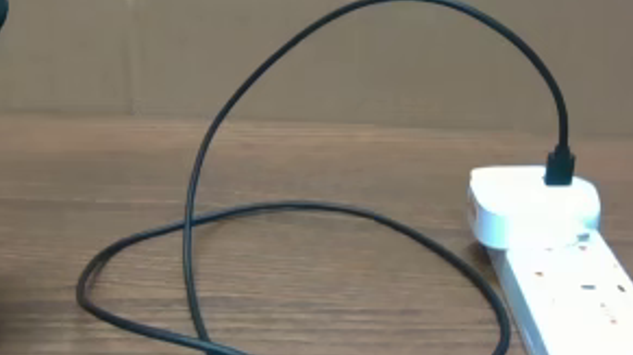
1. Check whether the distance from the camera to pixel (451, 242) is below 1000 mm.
yes
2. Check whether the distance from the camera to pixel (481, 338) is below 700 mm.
yes
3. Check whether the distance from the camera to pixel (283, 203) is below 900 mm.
yes
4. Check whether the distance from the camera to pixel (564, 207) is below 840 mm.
yes
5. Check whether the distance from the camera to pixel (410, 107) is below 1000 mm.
yes
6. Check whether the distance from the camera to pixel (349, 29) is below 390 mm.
no
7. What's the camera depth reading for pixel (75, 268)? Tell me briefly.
It's roughly 424 mm from the lens.
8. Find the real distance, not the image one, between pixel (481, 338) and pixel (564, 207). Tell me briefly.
Estimated: 93 mm.
